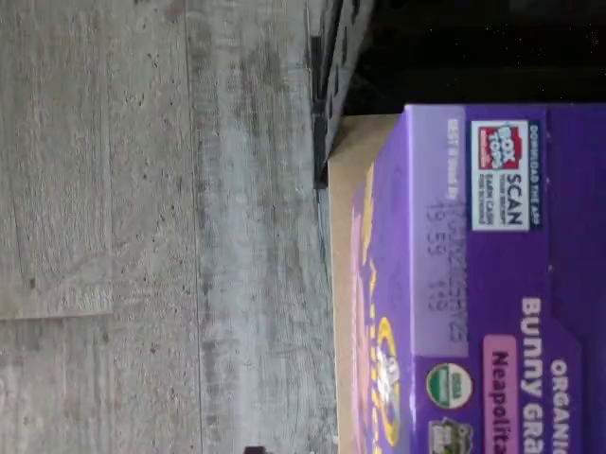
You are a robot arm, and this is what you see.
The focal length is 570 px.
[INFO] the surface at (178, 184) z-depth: 40 centimetres
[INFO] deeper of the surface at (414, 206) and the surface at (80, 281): The surface at (80, 281)
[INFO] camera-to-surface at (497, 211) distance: 13 centimetres
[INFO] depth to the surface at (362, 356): 22 centimetres
